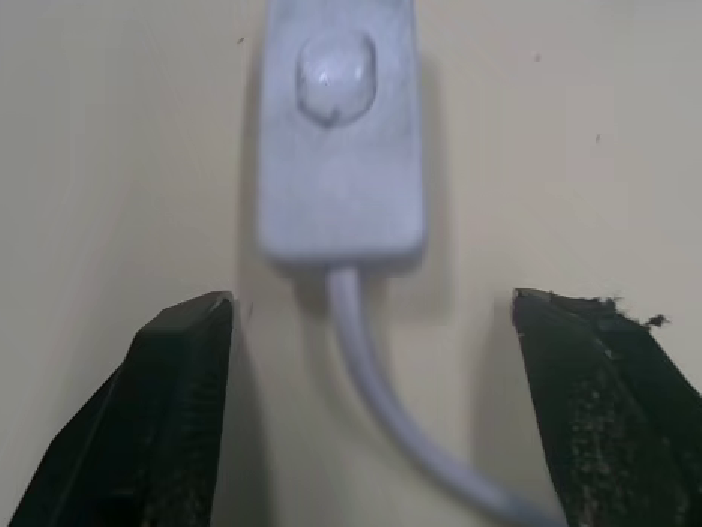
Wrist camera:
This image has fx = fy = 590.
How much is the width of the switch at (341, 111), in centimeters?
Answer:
1.3 centimeters
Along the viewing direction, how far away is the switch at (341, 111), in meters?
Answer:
0.092 meters
